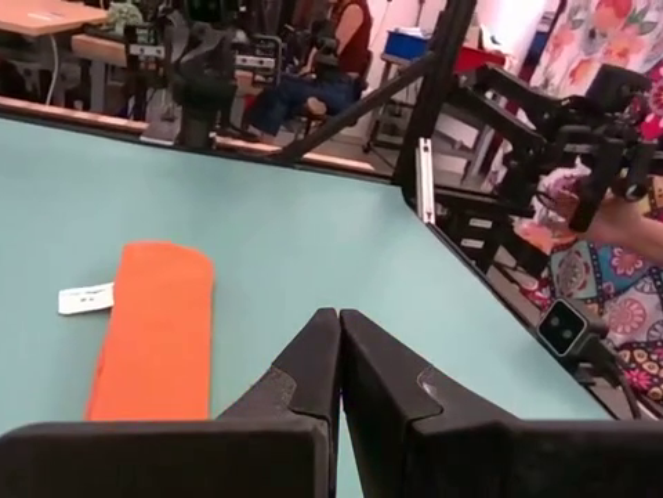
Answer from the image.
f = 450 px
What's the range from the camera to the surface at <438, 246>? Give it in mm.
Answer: 668
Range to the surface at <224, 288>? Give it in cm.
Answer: 44.4
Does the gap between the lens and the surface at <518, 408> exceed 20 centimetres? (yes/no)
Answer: yes
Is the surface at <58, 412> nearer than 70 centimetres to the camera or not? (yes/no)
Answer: yes
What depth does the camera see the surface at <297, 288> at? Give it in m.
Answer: 0.478
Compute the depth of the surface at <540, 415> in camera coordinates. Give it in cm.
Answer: 41.2
